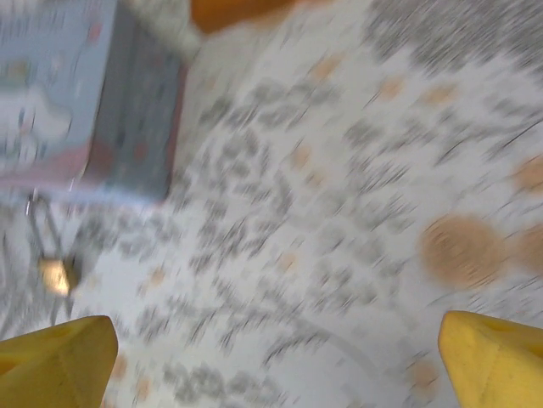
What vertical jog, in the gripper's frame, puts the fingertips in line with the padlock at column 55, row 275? Move 8 cm down.
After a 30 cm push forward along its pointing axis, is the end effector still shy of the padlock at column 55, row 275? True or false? false
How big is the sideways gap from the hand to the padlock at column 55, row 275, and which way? About 17 cm left.
